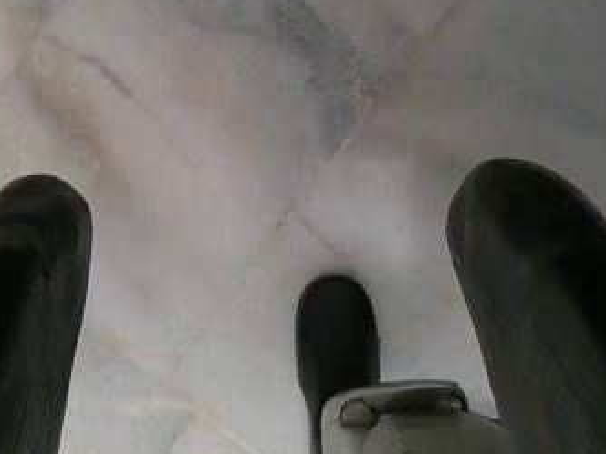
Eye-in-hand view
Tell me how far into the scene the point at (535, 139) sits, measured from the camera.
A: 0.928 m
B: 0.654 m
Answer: B: 0.654 m
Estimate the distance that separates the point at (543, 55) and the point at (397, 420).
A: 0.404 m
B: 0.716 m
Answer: A: 0.404 m
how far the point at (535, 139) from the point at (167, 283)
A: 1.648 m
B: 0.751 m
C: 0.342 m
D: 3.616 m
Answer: C: 0.342 m
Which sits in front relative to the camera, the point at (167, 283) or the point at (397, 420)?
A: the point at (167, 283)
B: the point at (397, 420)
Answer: B: the point at (397, 420)
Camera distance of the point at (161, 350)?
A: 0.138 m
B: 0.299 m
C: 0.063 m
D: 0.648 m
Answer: D: 0.648 m
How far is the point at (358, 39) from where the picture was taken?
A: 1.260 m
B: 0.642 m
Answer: B: 0.642 m
